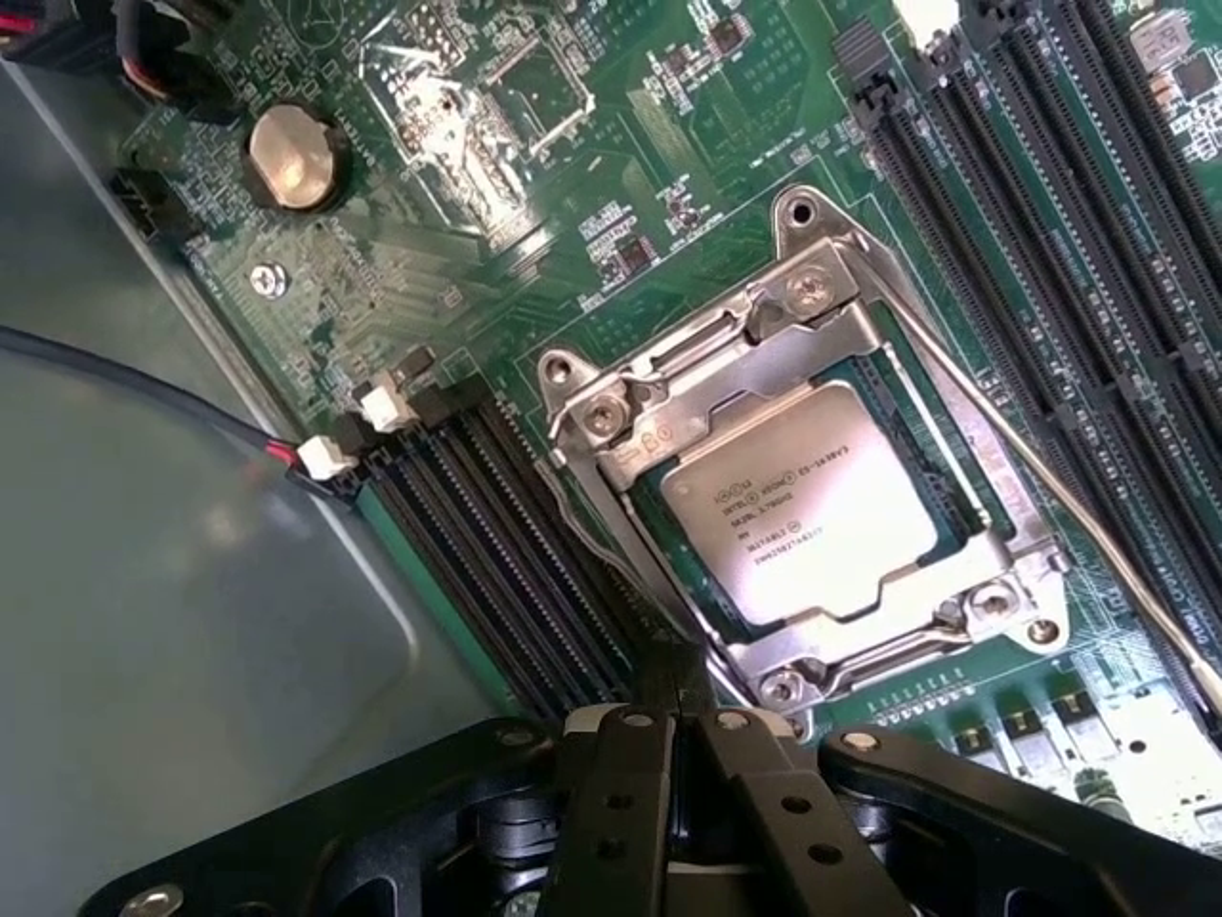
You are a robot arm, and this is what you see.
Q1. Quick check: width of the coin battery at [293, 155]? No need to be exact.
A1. Around 0.02 m

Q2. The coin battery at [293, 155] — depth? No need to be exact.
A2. Around 0.15 m

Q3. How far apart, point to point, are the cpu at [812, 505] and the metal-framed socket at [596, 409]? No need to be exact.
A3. Around 0.05 m

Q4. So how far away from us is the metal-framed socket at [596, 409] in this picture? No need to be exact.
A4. Around 0.15 m

